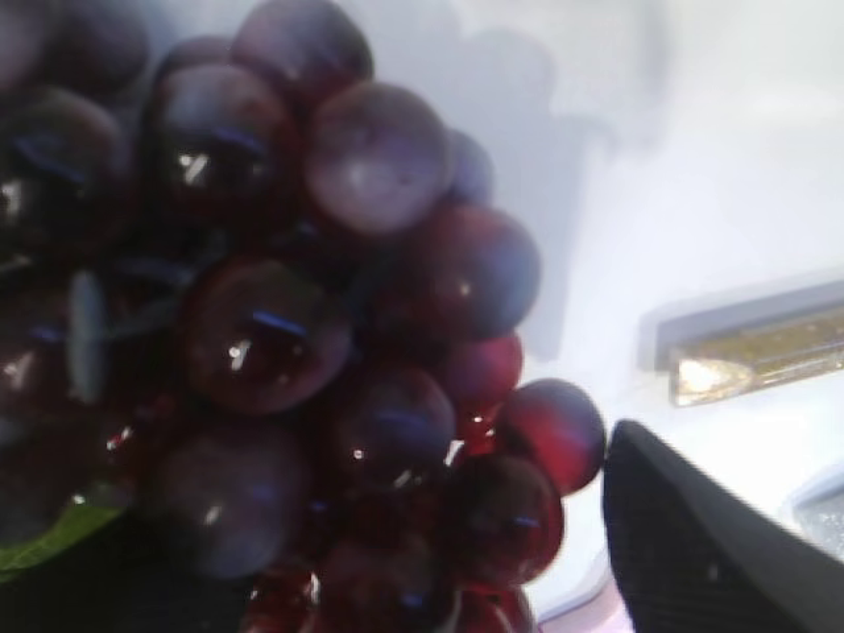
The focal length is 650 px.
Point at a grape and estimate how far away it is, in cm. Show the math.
Pixel: (379, 152)
Edges: (339, 95), (415, 223)
Size in the image = √((415 − 339)² + (223 − 95)²) = 149 px
Real size ≈ 1.7 cm
Depth = focal length × real size ÷ size in the image = 650 × 1.7 ÷ 149 = 7.4 cm
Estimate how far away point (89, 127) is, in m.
0.072
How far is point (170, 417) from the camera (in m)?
0.070
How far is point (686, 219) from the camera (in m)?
0.135
